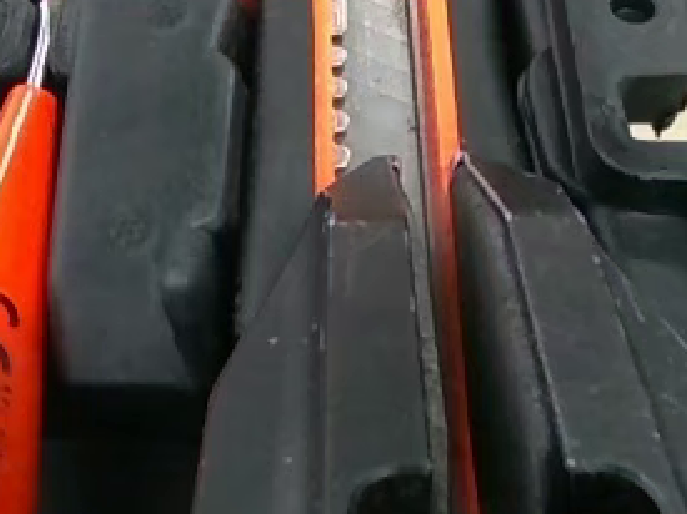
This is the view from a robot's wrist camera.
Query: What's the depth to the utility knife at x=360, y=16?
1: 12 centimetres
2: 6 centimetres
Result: 1
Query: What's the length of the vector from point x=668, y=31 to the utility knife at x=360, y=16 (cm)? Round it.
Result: 4 centimetres
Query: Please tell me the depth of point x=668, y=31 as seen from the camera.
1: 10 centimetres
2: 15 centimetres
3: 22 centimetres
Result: 1
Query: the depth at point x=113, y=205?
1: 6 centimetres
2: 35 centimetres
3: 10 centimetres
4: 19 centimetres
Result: 3
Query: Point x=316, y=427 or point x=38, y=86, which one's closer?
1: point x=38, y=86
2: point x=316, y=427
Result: 2
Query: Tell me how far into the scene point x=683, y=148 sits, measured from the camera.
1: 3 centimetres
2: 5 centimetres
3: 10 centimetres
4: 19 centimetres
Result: 3
